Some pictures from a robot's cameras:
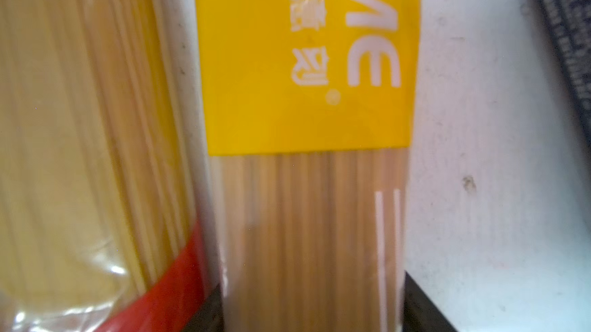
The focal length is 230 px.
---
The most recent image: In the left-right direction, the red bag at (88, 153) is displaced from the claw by 7 cm to the left.
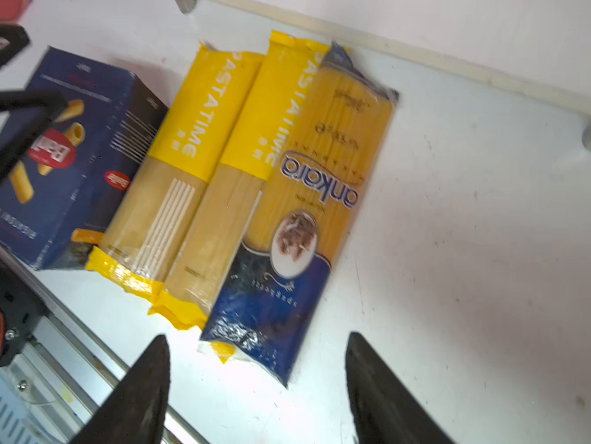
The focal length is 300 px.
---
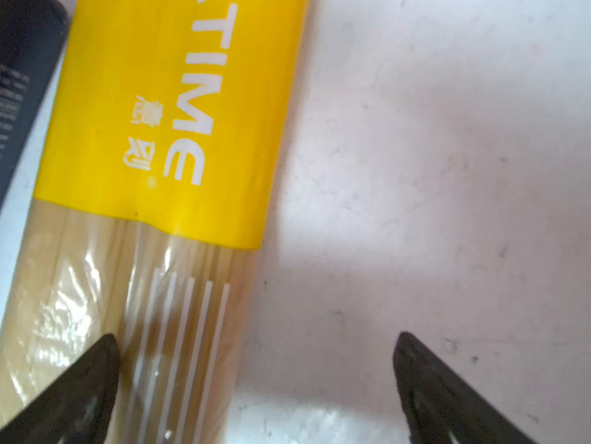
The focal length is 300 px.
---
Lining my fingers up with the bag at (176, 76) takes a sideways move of 2 cm to the left.
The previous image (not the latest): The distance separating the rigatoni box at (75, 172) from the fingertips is 27 cm.
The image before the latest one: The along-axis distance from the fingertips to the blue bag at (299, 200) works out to 17 cm.
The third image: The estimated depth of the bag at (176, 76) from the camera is 9 cm.
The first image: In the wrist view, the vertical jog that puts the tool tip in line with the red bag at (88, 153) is 5 cm up.
